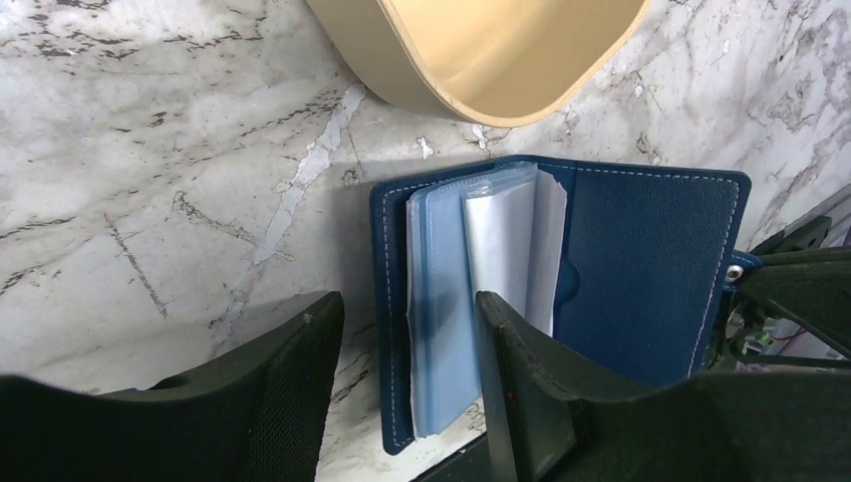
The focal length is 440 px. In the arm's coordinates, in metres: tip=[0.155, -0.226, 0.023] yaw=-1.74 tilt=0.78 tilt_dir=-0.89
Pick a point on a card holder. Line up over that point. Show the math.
Card holder: at (654, 216)
Where the gripper would land: (408, 300)
Gap right in the picture ≈ 0.083 m
Gap up in the picture ≈ 0.026 m
Picture right, in the arm's axes = (cos(yaw), sin(yaw)) = (cos(-1.74), sin(-1.74)) = (-0.168, -0.986)
Picture up, in the arm's axes = (-sin(yaw), cos(yaw)) = (0.986, -0.168)
Move = gap right × picture right + gap up × picture up = 0.083 × (-0.168, -0.986) + 0.026 × (0.986, -0.168) = (0.012, -0.086) m
Goal = tip + move = (0.155, -0.226) + (0.012, -0.086) = (0.167, -0.312) m
Length of the move = √(0.012² + (-0.086)²) = 0.087 m
Lined up already (within 0.02 m)? 0.087 ≥ 0.02, so no
